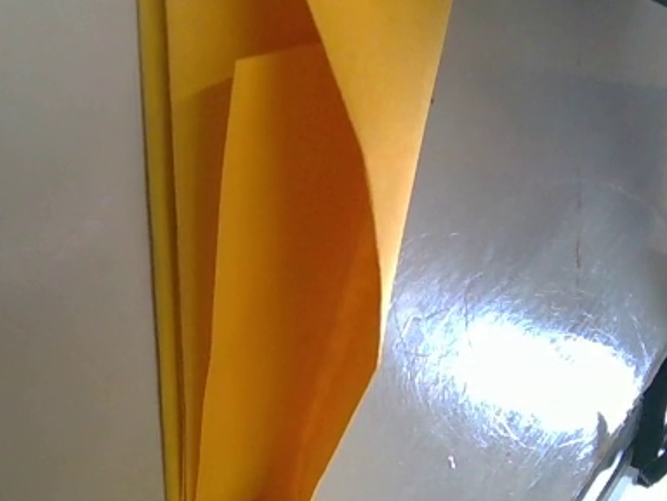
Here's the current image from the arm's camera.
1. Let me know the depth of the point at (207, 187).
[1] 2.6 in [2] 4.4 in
1
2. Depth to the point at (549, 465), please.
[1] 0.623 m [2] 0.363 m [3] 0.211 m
3
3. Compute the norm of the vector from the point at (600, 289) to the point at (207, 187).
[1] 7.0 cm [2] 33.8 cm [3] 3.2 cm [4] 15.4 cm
4
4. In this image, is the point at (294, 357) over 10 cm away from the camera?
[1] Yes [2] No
2
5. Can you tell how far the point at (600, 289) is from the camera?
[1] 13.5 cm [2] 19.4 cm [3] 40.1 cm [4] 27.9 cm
2
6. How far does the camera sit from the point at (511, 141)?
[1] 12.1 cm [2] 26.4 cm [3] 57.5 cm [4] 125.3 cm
1
